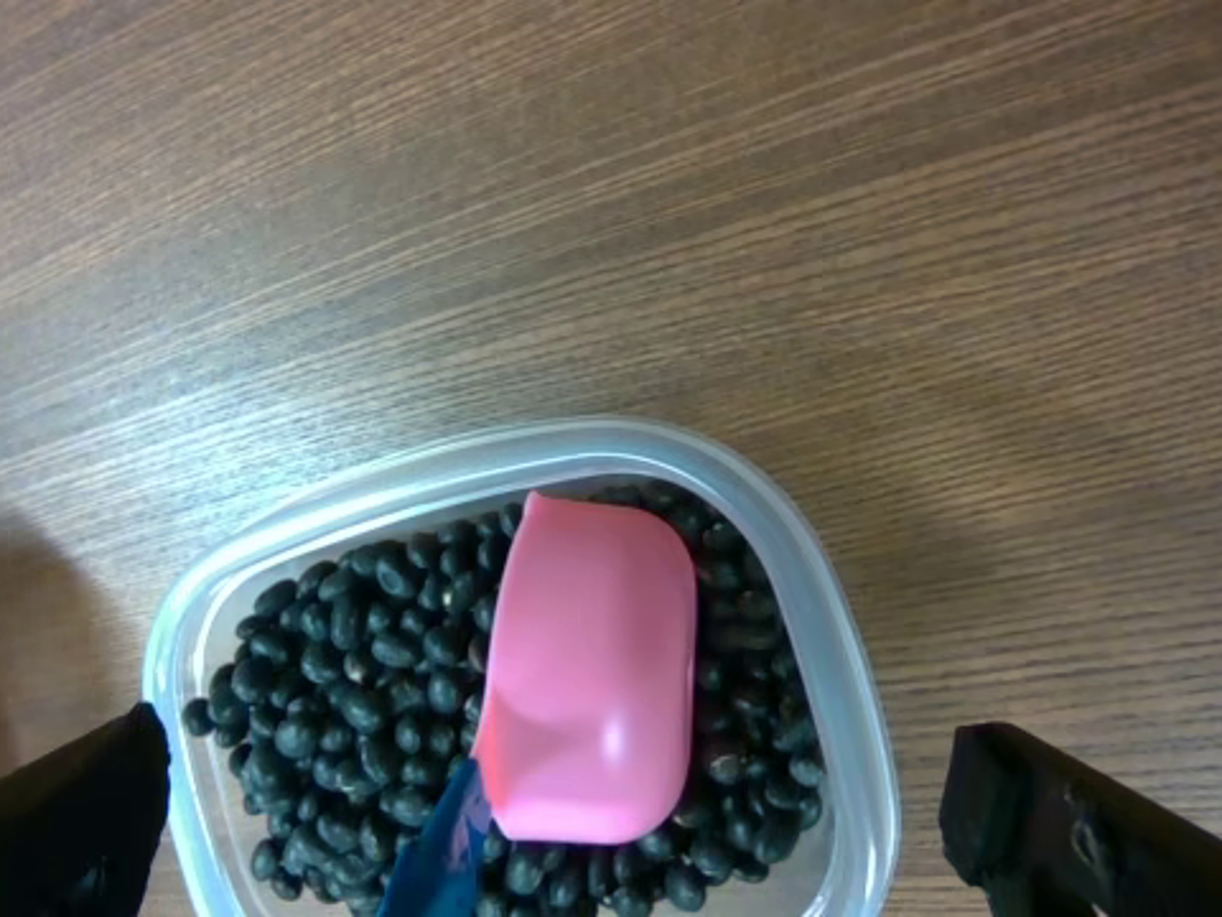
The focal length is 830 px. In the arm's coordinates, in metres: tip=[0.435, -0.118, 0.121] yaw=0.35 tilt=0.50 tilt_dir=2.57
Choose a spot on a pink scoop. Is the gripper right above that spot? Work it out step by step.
Pink scoop: at (586, 704)
Spot straight below the gripper: (692, 614)
Offset right in the picture ≈ -0.016 m
Offset up in the picture ≈ -0.013 m
Picture right, in the arm's axes = (cos(yaw), sin(yaw)) = (cos(0.35), sin(0.35)) = (0.939, 0.343)
Picture up, in the arm's axes = (-sin(yaw), cos(yaw)) = (-0.343, 0.939)
Move = offset right * picture right + offset up * picture up = -0.016 * (0.939, 0.343) + (-0.013) * (-0.343, 0.939) = (-0.011, -0.018) m
Target = tip + move = (0.435, -0.118) + (-0.011, -0.018) = (0.424, -0.136) m
Distance to move = sqrt((-0.011)^2 + (-0.018)^2) = 0.021 m
Lined up (within 0.02 m)? 0.021 >= 0.02, so no
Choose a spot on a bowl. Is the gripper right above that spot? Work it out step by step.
Bowl: at (451, 480)
Spot straight below the gripper: (692, 614)
Offset right in the picture ≈ -0.049 m
Offset up in the picture ≈ 0.027 m
Picture right, in the arm's axes = (cos(yaw), sin(yaw)) = (cos(0.35), sin(0.35)) = (0.939, 0.343)
Picture up, in the arm's axes = (-sin(yaw), cos(yaw)) = (-0.343, 0.939)
Move = offset right * picture right + offset up * picture up = -0.049 * (0.939, 0.343) + 0.027 * (-0.343, 0.939) = (-0.055, 0.009) m
Target = tip + move = (0.435, -0.118) + (-0.055, 0.009) = (0.380, -0.109) m
Distance to move = sqrt((-0.055)^2 + 0.009^2) = 0.056 m
Lined up (within 0.02 m)? 0.056 >= 0.02, so no
